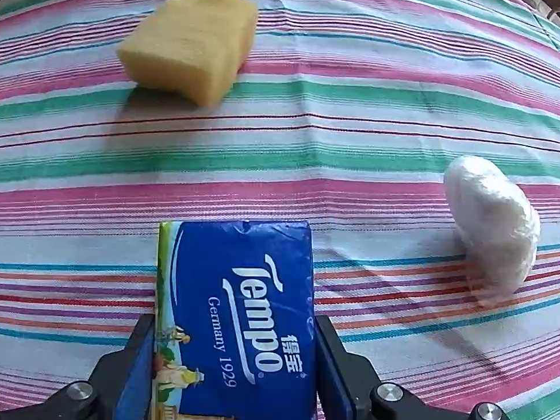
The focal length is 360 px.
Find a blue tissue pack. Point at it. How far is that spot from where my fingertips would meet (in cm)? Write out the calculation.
Where the fingertips would meet: at (236, 327), depth ≈ 12.9 cm
Blue tissue pack: at (234, 353), depth ≈ 10.2 cm
Forward = object depth - fingertip depth = 10.2 - 12.9 = -2.7 cm
Right of the fingertips ≈ -0.1 cm
Down from the fingertips ≈ 0.1 cm
Distance = √(forward² + right² + down²) = √((-2.7)² + (-0.1)² + 0.1²) = 2.7 cm
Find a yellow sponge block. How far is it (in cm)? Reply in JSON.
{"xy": [192, 47], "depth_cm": 15.0}
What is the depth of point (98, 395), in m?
0.076
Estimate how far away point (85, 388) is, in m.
0.078
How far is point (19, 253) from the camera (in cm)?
14.3
